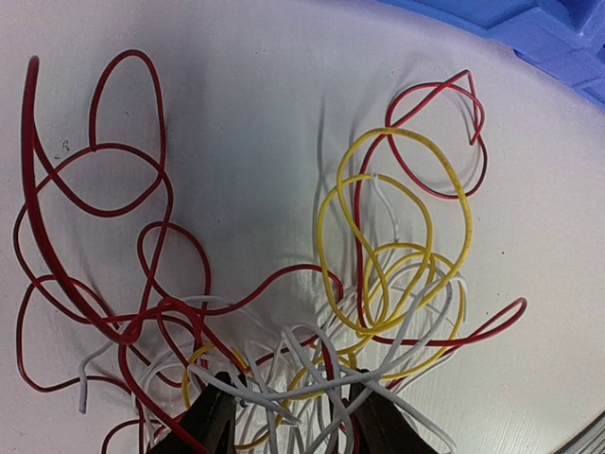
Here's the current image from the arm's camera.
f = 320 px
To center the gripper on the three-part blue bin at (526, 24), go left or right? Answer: right
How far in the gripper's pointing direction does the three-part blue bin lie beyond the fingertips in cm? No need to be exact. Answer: 6
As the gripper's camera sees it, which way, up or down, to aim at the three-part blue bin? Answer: up
